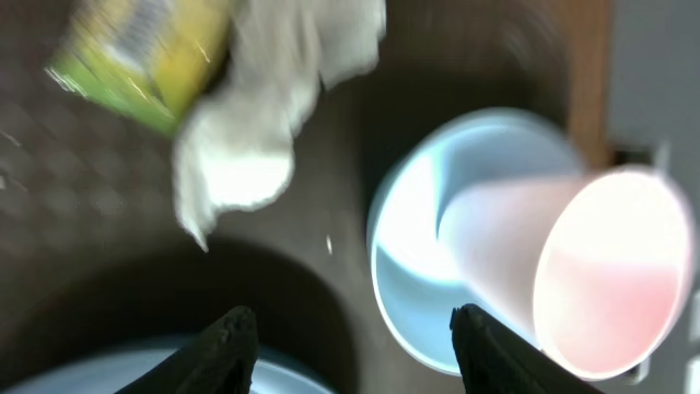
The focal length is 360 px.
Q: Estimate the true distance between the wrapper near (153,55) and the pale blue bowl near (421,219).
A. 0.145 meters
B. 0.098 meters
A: A.
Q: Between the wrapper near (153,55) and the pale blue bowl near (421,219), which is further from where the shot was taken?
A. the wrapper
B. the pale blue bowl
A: B.
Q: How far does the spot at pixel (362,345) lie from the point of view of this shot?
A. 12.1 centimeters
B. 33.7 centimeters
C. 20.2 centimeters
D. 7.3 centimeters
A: C.
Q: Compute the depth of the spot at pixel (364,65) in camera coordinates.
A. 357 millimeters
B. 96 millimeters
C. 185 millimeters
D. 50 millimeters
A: C.
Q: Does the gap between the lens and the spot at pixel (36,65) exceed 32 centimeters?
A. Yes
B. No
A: B.
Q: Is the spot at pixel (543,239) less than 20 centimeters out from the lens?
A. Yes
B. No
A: A.
